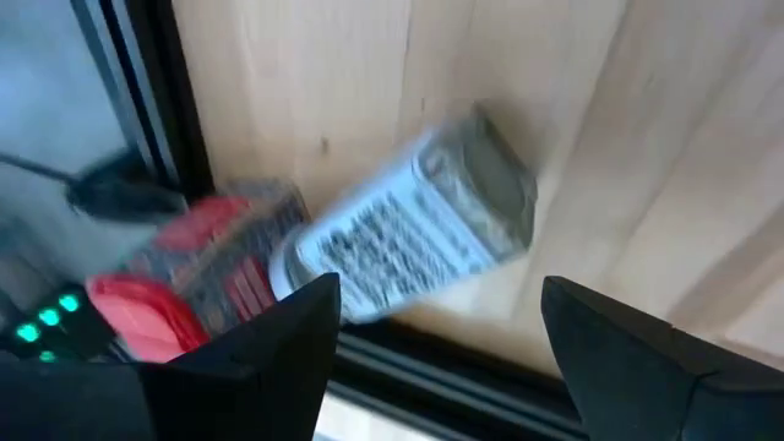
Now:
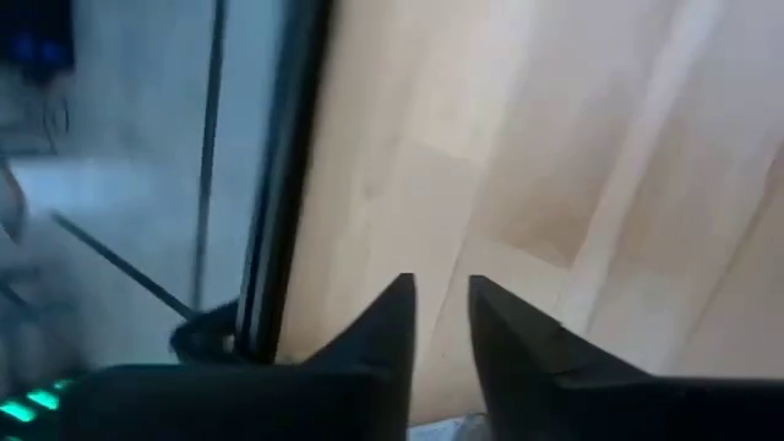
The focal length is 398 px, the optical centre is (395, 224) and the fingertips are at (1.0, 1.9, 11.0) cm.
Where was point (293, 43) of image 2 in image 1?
out of view
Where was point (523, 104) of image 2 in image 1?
out of view
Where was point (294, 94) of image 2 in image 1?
out of view
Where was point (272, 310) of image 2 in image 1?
[183, 136]
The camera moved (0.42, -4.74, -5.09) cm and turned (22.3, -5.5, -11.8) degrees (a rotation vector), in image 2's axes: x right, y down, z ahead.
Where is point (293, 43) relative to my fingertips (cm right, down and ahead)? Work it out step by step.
In image 1: out of view, so can't triangulate
Estimated depth ≈ 19.4 cm
Right of the camera = (x - centre x) × depth / focal length = (293 - 395) × 19.4 / 398 = -5.0 cm
Down from the camera = (y - centre y) × depth / focal length = (43 - 224) × 19.4 / 398 = -8.8 cm
Offset = (right, down, depth) - fingertips = (-5.0, -8.8, 19.4) - (1.0, 1.9, 11.0) = (-6.0, -10.7, 8.4) cm
Between the fingers? no
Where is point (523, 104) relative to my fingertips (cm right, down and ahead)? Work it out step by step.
In image 1: out of view, so can't triangulate
Estimated depth ≈ 16.1 cm
Right of the camera = (x - centre x) × depth / focal length = (523 - 395) × 16.1 / 398 = 5.2 cm
Down from the camera = (y - centre y) × depth / focal length = (104 - 224) × 16.1 / 398 = -4.9 cm
Offset = (right, down, depth) - fingertips = (5.2, -4.9, 16.1) - (1.0, 1.9, 11.0) = (4.2, -6.8, 5.1) cm
Between the fingers? no
